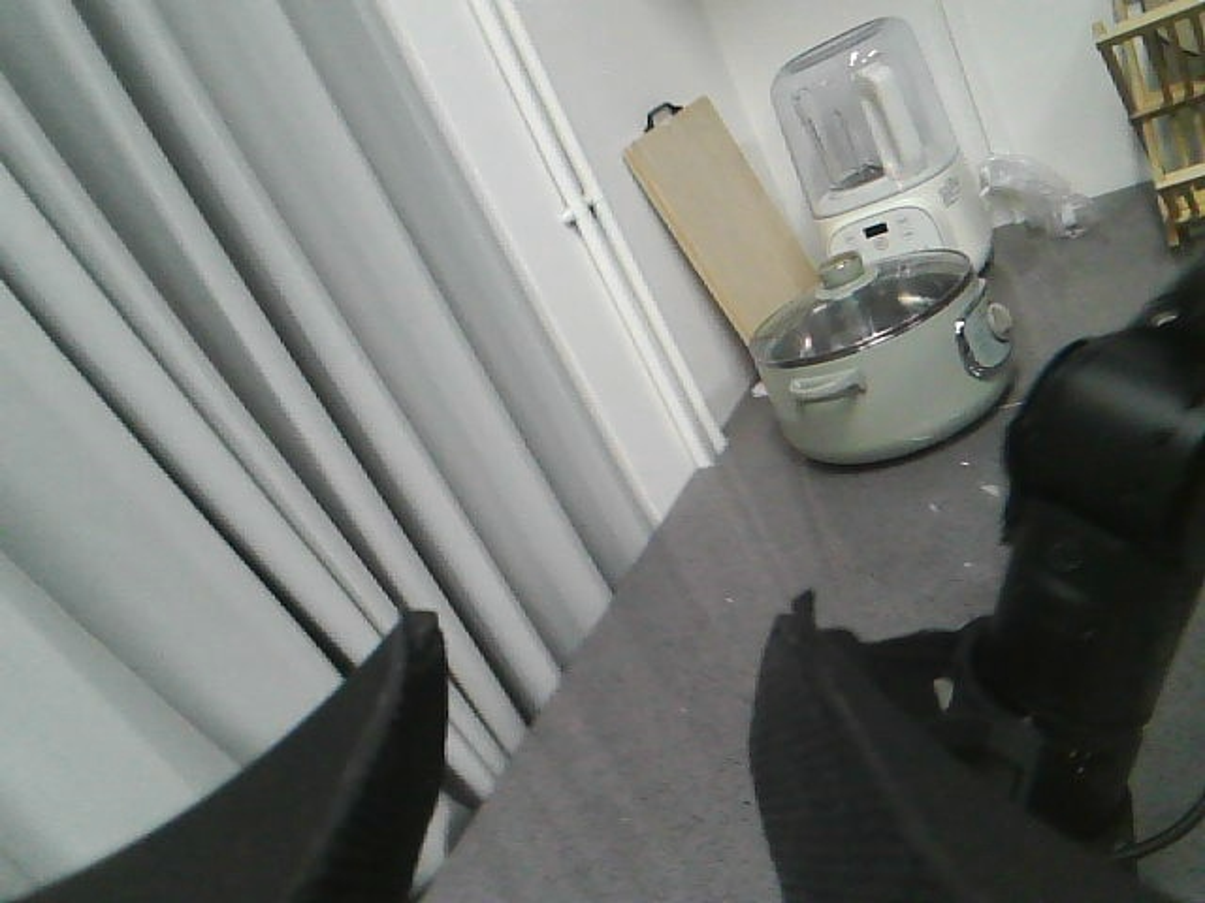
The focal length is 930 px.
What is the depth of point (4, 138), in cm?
60.2
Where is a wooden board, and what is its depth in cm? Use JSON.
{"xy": [688, 164], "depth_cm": 131.6}
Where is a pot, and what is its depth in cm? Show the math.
Location: (880, 362)
Endpoints: (768, 396), (1001, 303)
Size in pixels = √((1001 - 768)² + (396 - 303)²) = 251 px
True size ≈ 24.3 cm
Distance = focal length · true size / size in pixels = 930 · 24.3 / 251 = 90.0 cm
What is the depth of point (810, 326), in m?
0.986
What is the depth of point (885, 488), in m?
0.912
